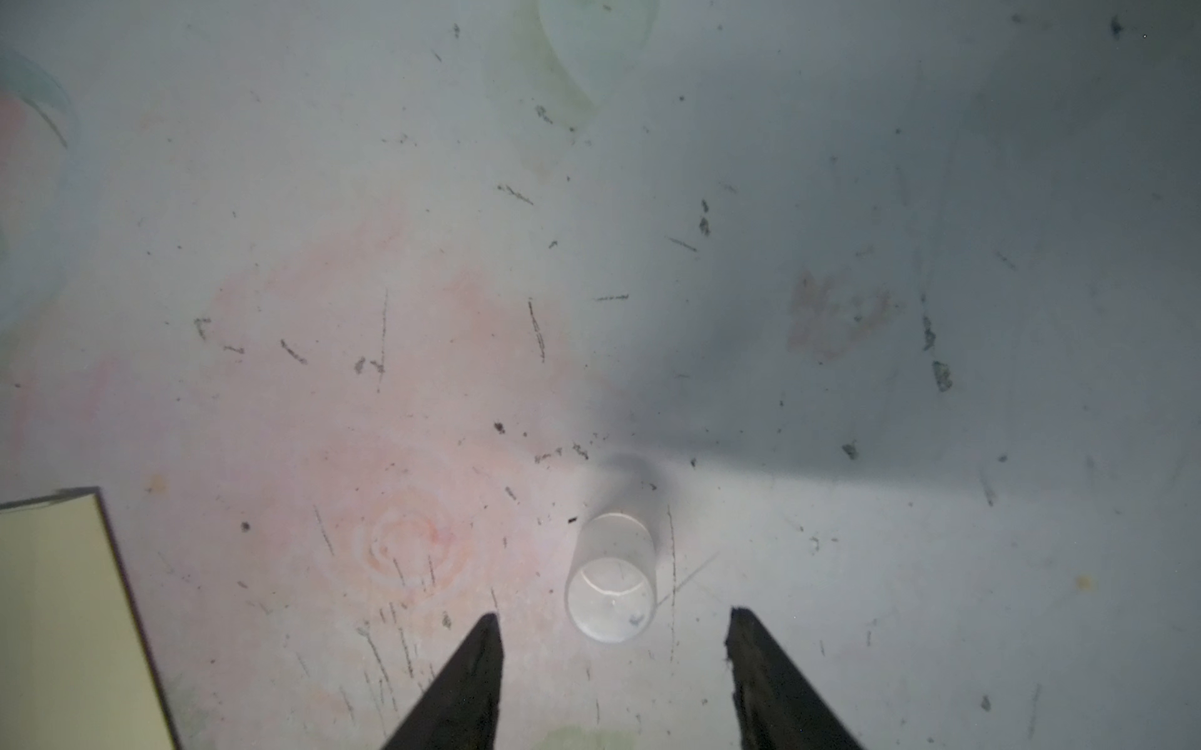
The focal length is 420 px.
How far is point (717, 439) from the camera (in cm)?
13.0
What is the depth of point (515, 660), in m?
0.144
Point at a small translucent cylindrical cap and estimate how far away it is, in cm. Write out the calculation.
Pixel: (610, 579)
Edges: (568, 578), (654, 578)
Apparent size = 654 - 568 = 86 px
Physical size ≈ 2.3 cm
Depth = focal length * physical size / apparent size = 420 * 2.3 / 86 = 11.2 cm
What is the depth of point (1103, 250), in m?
0.117
